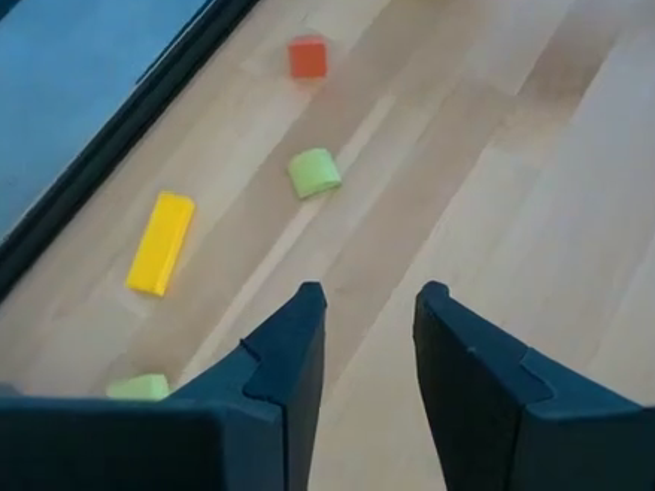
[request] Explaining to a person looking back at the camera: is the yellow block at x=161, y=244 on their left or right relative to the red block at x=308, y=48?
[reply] Right
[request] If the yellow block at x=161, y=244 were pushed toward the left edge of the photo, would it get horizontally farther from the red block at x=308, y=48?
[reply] Yes
